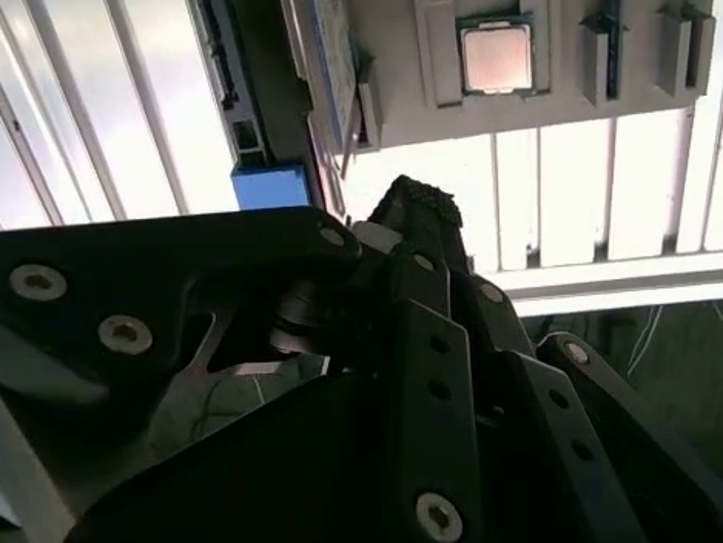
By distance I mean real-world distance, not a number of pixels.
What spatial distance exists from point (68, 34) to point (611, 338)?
1376 mm

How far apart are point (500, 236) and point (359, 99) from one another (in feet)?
0.433

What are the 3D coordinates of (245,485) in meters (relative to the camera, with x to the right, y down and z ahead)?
(-0.013, 0.023, 0.068)

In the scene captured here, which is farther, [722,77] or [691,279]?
[691,279]

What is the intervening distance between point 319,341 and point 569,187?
0.268m

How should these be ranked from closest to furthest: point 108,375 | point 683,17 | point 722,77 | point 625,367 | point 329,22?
point 108,375 < point 329,22 < point 683,17 < point 722,77 < point 625,367

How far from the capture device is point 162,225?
93mm

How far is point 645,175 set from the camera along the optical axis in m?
0.333

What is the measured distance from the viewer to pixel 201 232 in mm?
96

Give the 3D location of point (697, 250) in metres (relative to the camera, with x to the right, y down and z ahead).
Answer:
(0.201, -0.012, 0.358)

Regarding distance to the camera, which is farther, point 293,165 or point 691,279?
point 691,279

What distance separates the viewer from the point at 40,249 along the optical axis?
0.078m

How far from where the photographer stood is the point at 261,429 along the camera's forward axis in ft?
0.248

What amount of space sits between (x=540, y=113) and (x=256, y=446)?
0.275m

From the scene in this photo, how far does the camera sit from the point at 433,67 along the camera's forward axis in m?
0.290

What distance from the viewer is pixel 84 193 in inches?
14.13

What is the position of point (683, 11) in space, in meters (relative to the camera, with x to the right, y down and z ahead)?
(0.147, -0.119, 0.270)

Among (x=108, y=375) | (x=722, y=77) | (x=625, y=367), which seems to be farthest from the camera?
(x=625, y=367)

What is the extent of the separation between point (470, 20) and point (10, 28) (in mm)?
231

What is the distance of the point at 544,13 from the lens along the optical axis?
0.896 feet

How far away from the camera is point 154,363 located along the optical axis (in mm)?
72

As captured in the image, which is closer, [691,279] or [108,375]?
[108,375]

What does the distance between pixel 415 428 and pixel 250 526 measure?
2.2cm
